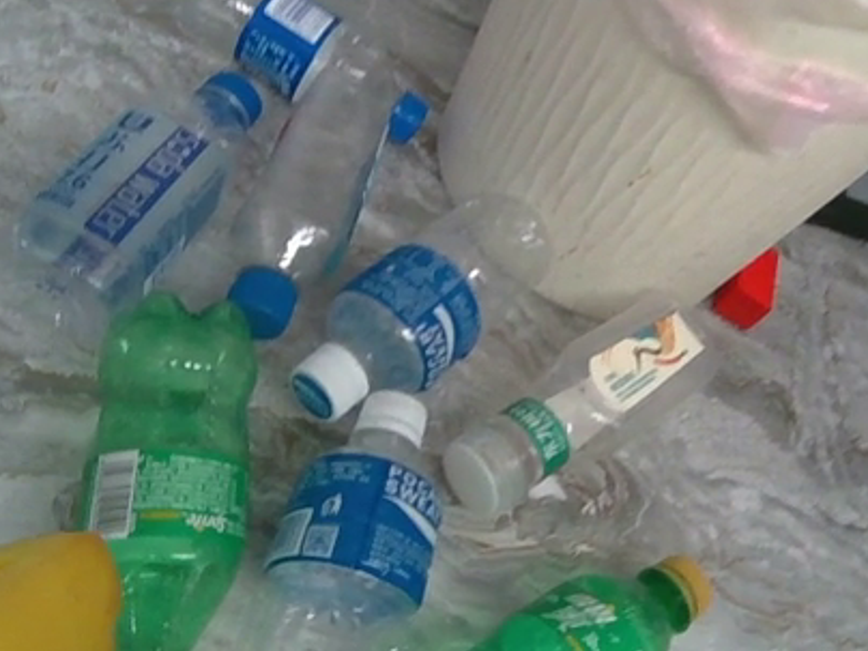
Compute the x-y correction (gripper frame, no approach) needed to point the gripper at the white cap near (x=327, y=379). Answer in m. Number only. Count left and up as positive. [0.089, -0.134]
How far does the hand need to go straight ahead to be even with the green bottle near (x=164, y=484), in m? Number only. 0.167
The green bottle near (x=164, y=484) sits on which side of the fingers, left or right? left
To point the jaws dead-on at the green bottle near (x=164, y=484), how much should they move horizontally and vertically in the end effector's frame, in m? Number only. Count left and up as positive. [0.131, -0.130]
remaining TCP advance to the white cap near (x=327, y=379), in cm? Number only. 24.1
